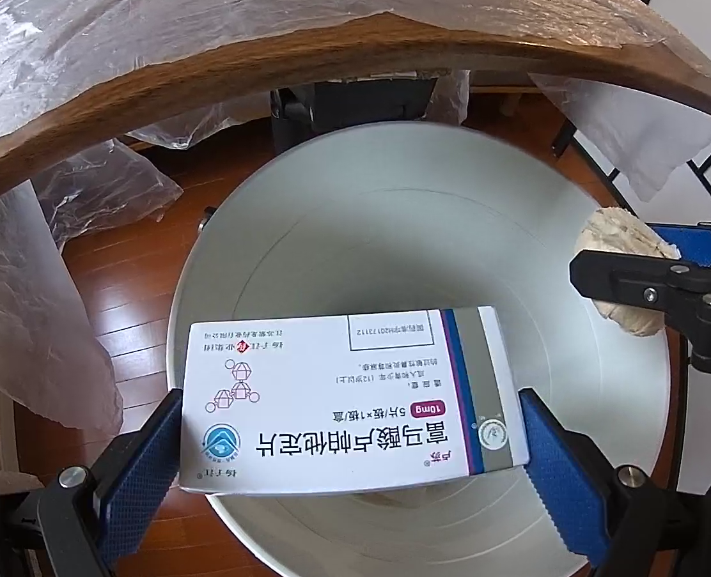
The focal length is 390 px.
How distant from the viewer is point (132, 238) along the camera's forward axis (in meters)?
0.988

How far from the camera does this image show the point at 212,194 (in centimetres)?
106.5

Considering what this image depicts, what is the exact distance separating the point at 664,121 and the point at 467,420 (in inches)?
17.50

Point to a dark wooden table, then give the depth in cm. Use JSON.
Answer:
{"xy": [288, 34], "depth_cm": 11.2}

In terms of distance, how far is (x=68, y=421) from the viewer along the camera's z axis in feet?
1.251

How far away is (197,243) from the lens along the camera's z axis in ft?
0.592

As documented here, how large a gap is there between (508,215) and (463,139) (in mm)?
62

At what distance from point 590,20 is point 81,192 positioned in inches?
27.27

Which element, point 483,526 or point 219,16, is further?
point 483,526

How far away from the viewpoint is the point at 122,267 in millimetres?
948

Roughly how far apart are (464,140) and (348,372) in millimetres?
191

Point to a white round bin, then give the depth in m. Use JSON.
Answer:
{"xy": [417, 231], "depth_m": 0.272}

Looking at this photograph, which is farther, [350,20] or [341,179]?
[341,179]

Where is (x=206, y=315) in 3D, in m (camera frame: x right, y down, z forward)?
(-0.074, 0.013, 0.186)

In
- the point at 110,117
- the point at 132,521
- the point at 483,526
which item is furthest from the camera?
the point at 483,526

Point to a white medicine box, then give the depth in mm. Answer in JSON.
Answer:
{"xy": [353, 397], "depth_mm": 100}

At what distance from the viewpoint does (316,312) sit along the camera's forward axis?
27.2 cm

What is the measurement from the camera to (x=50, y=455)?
0.666 metres

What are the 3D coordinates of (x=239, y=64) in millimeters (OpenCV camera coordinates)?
(-36, -69, 104)

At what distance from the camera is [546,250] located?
0.254 meters
